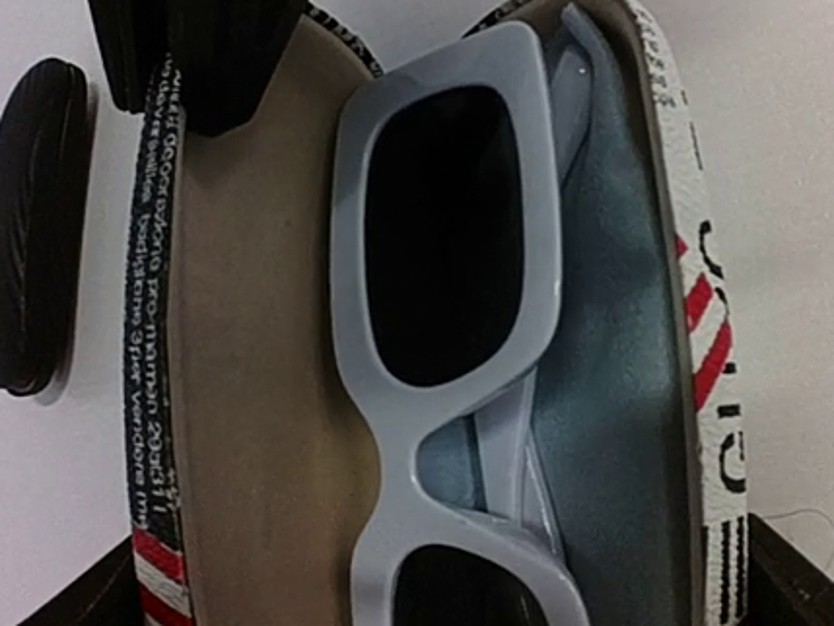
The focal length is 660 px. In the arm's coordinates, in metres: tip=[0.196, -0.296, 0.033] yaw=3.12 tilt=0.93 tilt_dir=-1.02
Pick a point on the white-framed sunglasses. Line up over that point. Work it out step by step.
White-framed sunglasses: pixel (430, 422)
Going straight down, the gripper lands at: (446, 568)
Error right in the image ≈ 0.000 m
Error up in the image ≈ 0.023 m
Image right, in the arm's axes = (cos(yaw), sin(yaw)) = (cos(3.12), sin(3.12)) = (-1.000, 0.022)
Image up, in the arm's axes = (-sin(yaw), cos(yaw)) = (-0.022, -1.000)
Move = error right * image right + error up * image up = 0.000 * (-1.000, 0.022) + 0.023 * (-0.022, -1.000) = (-0.001, -0.023) m
New position = tip + move = (0.196, -0.296) + (-0.001, -0.023) = (0.195, -0.319) m
Length of the move = sqrt((-0.001)^2 + (-0.023)^2) = 0.023 m
Lined up to begin with (within 0.02 m)? 0.023 >= 0.02, so no
